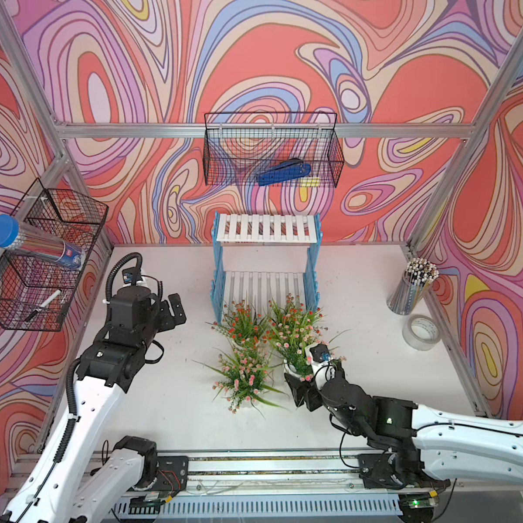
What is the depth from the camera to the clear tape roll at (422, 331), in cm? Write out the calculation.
Edge pixels: (402, 331), (441, 331)
True span ≈ 12.2 cm
Span in pixels = 441 − 402 = 39 px
Focal length ≈ 320 px
Distance from the camera = focal length × true span / span in pixels = 320 × 12.2 / 39 = 100.1 cm
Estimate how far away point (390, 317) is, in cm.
103.6
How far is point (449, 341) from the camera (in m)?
0.999
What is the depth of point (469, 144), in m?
0.928
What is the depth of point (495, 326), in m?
0.853
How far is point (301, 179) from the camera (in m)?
0.849
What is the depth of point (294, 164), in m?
0.893
